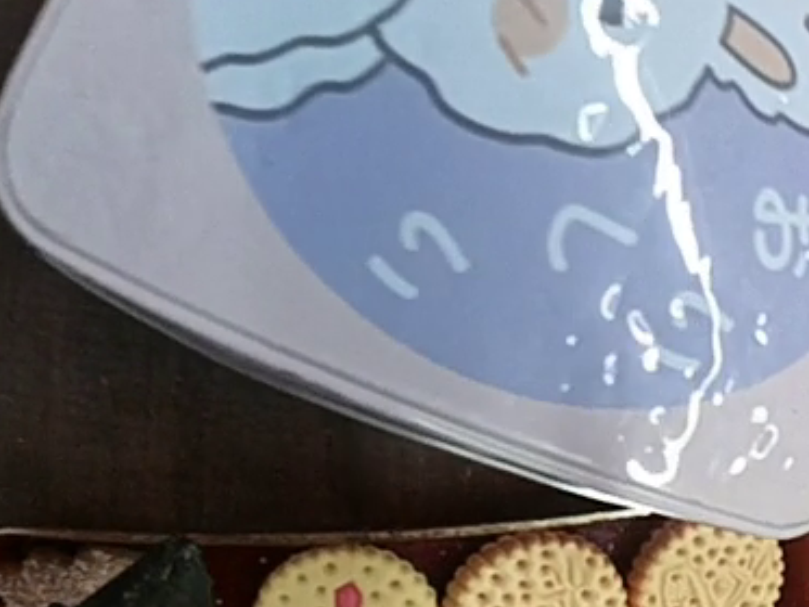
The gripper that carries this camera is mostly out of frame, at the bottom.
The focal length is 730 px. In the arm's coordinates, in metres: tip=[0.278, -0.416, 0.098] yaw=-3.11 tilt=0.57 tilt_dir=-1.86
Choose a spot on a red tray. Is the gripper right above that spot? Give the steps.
Red tray: at (239, 560)
Where the gripper would land: (446, 460)
Offset right in the image ≈ -0.053 m
Offset up in the image ≈ -0.026 m
Image right, in the arm's axes = (cos(yaw), sin(yaw)) = (cos(-3.11), sin(-3.11)) = (-1.000, -0.032)
Image up, in the arm's axes = (-sin(yaw), cos(yaw)) = (0.032, -1.000)
Move = offset right · image right + offset up · image up = -0.053 · (-1.000, -0.032) + (-0.026) · (0.032, -1.000) = (0.052, 0.028) m
New position = tip + move = (0.278, -0.416) + (0.052, 0.028) = (0.330, -0.388) m
Length of the move = √(0.052² + 0.028²) = 0.059 m
Lined up (within 0.02 m)? 0.059 ≥ 0.02, so no
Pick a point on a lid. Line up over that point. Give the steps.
Lid: at (495, 72)
Where the gripper would land: (446, 460)
Offset right in the image ≈ 0.000 m
Offset up in the image ≈ 0.078 m
Image right, in the arm's axes = (cos(yaw), sin(yaw)) = (cos(-3.11), sin(-3.11)) = (-1.000, -0.032)
Image up, in the arm's axes = (-sin(yaw), cos(yaw)) = (0.032, -1.000)
Move = offset right · image right + offset up · image up = 0.000 · (-1.000, -0.032) + 0.078 · (0.032, -1.000) = (0.002, -0.078) m
New position = tip + move = (0.278, -0.416) + (0.002, -0.078) = (0.280, -0.494) m
Length of the move = √(0.002² + (-0.078)²) = 0.078 m
Lined up already (within 0.02 m)? 0.078 ≥ 0.02, so no
